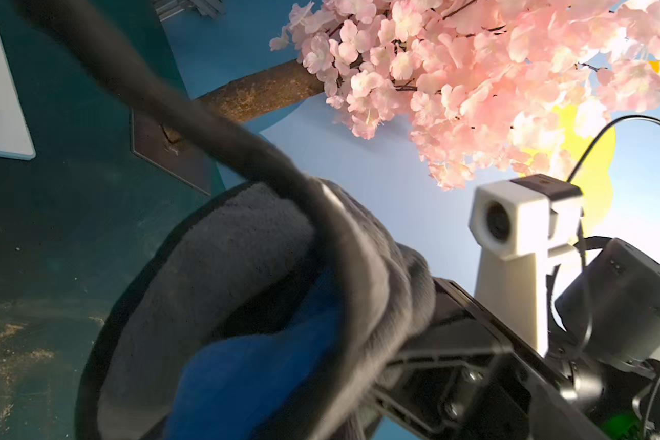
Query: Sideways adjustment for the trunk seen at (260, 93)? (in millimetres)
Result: 141 left
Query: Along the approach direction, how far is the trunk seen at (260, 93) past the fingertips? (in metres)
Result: 0.394
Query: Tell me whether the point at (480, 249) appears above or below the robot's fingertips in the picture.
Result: above
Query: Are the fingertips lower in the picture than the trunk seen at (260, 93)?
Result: yes
